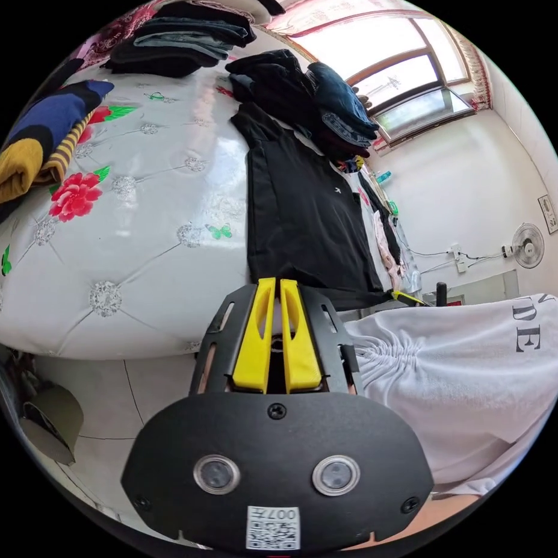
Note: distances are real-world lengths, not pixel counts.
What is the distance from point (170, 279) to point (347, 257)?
37.6 cm

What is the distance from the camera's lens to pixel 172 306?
14.3 centimetres

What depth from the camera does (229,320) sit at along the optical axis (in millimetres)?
85

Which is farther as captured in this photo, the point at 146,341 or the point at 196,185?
the point at 196,185

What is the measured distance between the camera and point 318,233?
33.9 cm

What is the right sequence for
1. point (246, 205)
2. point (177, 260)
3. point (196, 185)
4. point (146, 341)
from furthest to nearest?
1. point (246, 205)
2. point (196, 185)
3. point (177, 260)
4. point (146, 341)

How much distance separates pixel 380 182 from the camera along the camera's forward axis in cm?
160.5

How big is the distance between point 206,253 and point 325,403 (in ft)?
0.588

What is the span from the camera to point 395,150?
138.6 cm

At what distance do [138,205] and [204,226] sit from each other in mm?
83

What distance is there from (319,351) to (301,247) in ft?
0.788

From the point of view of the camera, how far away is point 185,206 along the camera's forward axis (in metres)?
0.177

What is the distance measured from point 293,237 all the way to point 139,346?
26.6 centimetres

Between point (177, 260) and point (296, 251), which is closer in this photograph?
point (177, 260)

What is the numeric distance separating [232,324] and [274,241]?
189 mm

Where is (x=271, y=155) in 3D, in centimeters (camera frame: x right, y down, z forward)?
(-1.8, -27.1, 31.2)

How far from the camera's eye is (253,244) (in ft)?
0.743

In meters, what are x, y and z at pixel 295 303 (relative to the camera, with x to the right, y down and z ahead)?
(0.010, 0.014, 0.100)

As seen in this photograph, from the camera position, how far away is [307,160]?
42.7cm

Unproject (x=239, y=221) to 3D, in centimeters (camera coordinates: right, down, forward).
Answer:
(-5.5, -8.0, 22.5)

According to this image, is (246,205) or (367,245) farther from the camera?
(367,245)

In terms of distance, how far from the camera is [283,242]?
0.873ft

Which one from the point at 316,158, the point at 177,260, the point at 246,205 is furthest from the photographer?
the point at 316,158
